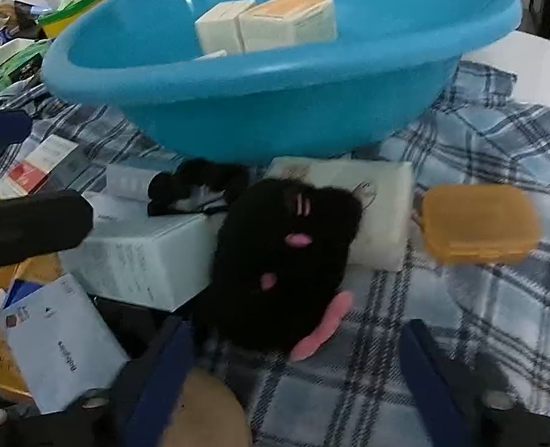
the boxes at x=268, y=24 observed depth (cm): 26.8
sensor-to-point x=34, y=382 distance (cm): 11.1
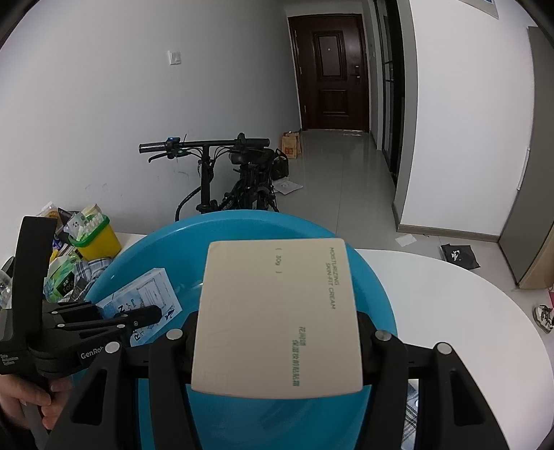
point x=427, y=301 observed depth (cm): 25.1
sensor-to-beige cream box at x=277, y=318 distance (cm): 7.8
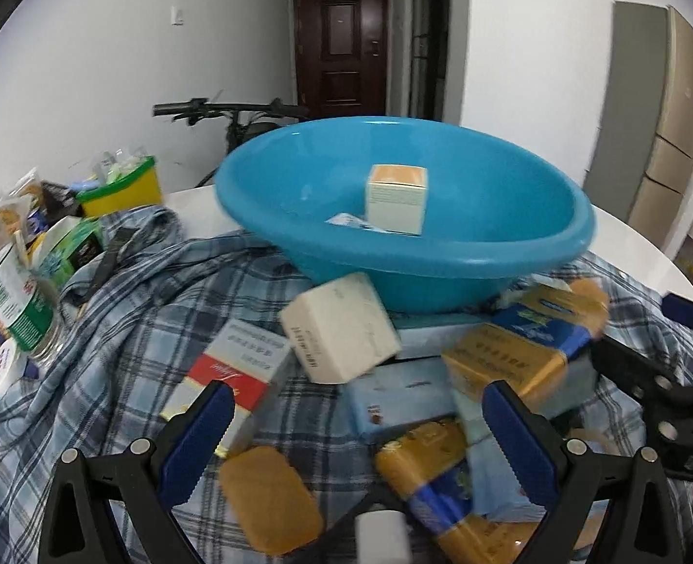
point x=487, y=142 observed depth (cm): 32.6
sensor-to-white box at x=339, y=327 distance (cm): 15.2
